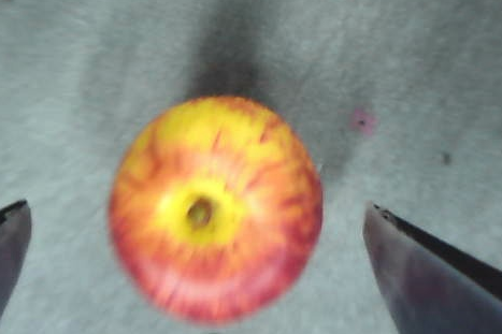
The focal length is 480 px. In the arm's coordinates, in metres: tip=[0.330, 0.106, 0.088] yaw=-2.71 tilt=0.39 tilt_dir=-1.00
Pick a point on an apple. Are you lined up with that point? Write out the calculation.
Apple: pixel (216, 208)
Spot straight below the gripper: (210, 206)
Offset right in the image ≈ 0.002 m
Offset up in the image ≈ -0.001 m
Image right, in the arm's axes = (cos(yaw), sin(yaw)) = (cos(-2.71), sin(-2.71)) = (-0.908, -0.418)
Image up, in the arm's axes = (-sin(yaw), cos(yaw)) = (0.418, -0.908)
Move = offset right * image right + offset up * image up = 0.002 * (-0.908, -0.418) + (-0.001) * (0.418, -0.908) = (-0.002, 0.000) m
Target = tip + move = (0.330, 0.106) + (-0.002, 0.000) = (0.328, 0.106) m
Distance to move = sqrt((-0.002)^2 + 0.000^2) = 0.002 m
Lined up (within 0.02 m)? 0.002 < 0.02, so yes
